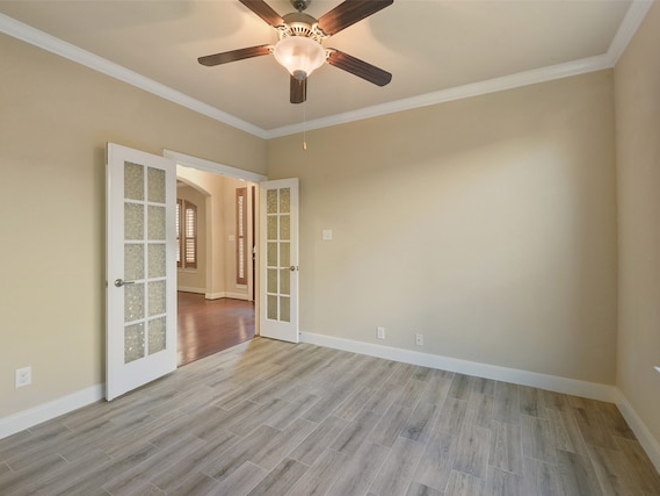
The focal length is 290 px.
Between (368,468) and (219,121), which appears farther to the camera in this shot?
(219,121)

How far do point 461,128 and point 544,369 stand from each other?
2375 millimetres

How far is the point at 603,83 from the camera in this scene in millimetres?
2273

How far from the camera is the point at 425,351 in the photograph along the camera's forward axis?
10.0 feet

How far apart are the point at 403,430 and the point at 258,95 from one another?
130 inches

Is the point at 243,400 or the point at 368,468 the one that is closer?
the point at 368,468

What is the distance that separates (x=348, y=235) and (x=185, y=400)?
7.41ft

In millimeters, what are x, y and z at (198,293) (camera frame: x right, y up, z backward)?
(-3228, -1125, -7454)

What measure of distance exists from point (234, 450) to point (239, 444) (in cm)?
6

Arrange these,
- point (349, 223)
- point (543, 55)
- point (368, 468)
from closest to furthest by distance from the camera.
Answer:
1. point (368, 468)
2. point (543, 55)
3. point (349, 223)

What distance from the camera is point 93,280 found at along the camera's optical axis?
2551 millimetres

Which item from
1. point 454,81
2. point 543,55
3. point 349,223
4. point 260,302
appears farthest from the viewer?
point 260,302

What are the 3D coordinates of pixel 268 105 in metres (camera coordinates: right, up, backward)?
(-0.67, 1.58, -3.29)

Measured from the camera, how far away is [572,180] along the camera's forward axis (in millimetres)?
2380

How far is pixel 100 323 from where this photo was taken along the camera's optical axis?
2.59 m

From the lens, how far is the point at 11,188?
6.99 ft

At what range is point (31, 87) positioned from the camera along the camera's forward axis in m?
2.22

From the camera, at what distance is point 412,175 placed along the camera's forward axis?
10.1ft

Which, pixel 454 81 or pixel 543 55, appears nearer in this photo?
pixel 543 55

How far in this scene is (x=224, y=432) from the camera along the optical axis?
2.09 meters

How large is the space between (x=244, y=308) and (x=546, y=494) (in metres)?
5.34

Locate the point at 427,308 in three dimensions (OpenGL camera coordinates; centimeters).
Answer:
(103, -63, -302)

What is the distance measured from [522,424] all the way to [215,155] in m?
3.89
